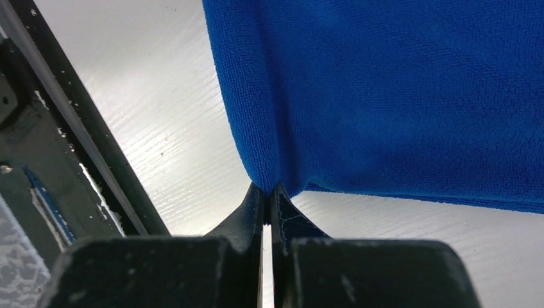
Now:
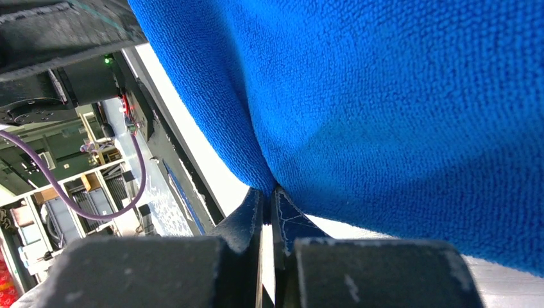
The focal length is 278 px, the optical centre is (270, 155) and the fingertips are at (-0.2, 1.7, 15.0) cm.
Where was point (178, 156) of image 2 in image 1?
[77, 160]
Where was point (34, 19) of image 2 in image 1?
out of view
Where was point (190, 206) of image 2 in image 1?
[70, 234]
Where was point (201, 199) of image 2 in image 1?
[113, 219]
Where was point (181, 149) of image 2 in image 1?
[84, 151]
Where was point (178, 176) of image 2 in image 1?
[57, 191]
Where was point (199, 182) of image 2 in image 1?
[111, 197]
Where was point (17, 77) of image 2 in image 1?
out of view
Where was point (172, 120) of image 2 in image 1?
[90, 110]
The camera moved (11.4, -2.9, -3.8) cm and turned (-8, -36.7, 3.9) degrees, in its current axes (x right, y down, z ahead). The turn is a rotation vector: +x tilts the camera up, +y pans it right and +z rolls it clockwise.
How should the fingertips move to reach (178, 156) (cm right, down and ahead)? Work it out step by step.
Match in image 1: (77, 160)
Lens distortion: small
Without the rotation = (77, 160) rotated by (8, 36.7, -3.9) degrees = (279, 128)
Parallax in x = 279 − 178 = 101 px
Pixels from centre = 279 − 270 = 9 px
Depth = (focal length × move right − pixels from centre × move ahead) ÷ parallax = (278 × 11.4 − 9 × (-3.8)) ÷ 101 = (3169.2 − (-34.2)) ÷ 101 = 3203.4 ÷ 101 = 31.7 cm
Right of the camera = (x − centre x) × depth ÷ focal length = (178 − 270) × 31.7 ÷ 278 = -10.5 cm
Down from the camera = (y − centre y) × depth ÷ focal length = (156 − 155) × 31.7 ÷ 278 = 0.1 cm
From the fingertips = (right, down, depth) − fingertips = (-10.5, 0.1, 31.7) − (-0.2, 1.7, 15.0) = (-10.3, -1.6, 16.7) cm
Between the fingers? no
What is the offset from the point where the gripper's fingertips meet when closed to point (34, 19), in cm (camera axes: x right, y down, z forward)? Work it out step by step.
Match in image 1: out of view, so can't triangulate
Estimated depth ≈ 13.1 cm
Right of the camera = (x − centre x) × depth ÷ focal length = (34 − 270) × 13.1 ÷ 278 = -11.1 cm
Down from the camera = (y − centre y) × depth ÷ focal length = (19 − 155) × 13.1 ÷ 278 = -6.4 cm
From the fingertips = (right, down, depth) − fingertips = (-11.1, -6.4, 13.1) − (-0.2, 1.7, 15.0) = (-10.9, -8.1, -1.9) cm
Between the fingers? no
